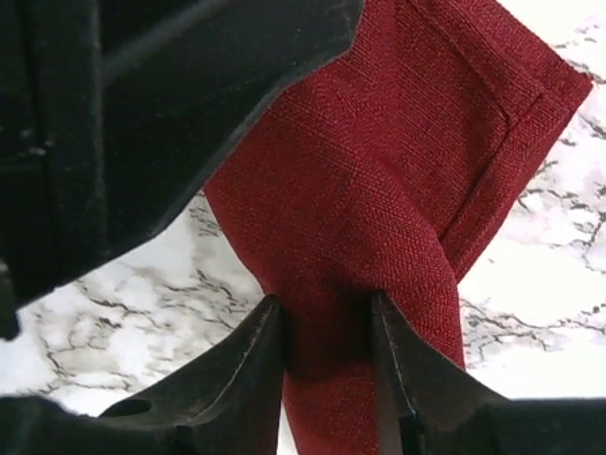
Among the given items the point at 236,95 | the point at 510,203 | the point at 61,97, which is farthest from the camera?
the point at 510,203

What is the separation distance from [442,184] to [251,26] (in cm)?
9.2

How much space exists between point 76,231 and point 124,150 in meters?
0.01

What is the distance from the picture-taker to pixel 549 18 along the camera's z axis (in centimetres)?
14.5

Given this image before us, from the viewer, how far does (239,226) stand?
0.469 feet

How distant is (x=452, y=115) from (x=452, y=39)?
0.067ft

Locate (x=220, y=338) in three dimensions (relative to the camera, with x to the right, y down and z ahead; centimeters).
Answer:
(-2.7, 3.6, 17.5)

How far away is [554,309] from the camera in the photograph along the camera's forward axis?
17.7 centimetres

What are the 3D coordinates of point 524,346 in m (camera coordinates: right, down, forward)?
(0.079, 0.042, 0.182)

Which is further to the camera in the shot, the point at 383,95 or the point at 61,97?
the point at 383,95

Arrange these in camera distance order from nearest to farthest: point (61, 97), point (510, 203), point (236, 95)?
1. point (61, 97)
2. point (236, 95)
3. point (510, 203)

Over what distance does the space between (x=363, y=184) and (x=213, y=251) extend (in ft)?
0.18

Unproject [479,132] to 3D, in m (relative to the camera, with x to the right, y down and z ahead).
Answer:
(0.051, -0.027, 0.150)

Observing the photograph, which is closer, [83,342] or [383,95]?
[383,95]

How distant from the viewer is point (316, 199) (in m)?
0.14

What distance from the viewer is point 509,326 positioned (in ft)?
0.59

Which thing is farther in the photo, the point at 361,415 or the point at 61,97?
the point at 361,415

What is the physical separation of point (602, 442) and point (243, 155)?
4.48 inches

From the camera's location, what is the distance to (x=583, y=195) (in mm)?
163

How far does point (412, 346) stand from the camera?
0.336ft

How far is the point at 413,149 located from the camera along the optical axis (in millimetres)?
152

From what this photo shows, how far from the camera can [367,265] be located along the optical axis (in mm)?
139
